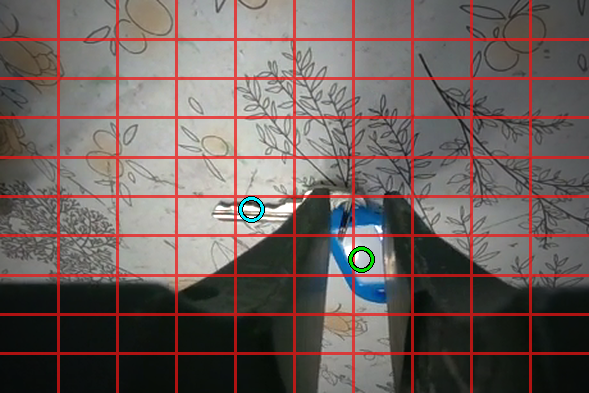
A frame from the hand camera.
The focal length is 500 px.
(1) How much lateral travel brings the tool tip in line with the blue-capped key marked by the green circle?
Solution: 0.2 cm to the right
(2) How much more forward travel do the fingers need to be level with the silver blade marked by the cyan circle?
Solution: 0.6 cm
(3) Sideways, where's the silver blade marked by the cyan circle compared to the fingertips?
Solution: 3.4 cm to the left
